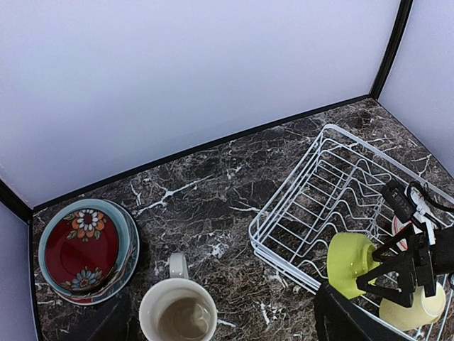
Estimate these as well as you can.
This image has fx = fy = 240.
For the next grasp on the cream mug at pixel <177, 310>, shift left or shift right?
Left.
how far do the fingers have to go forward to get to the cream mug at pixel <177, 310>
0.165 m.
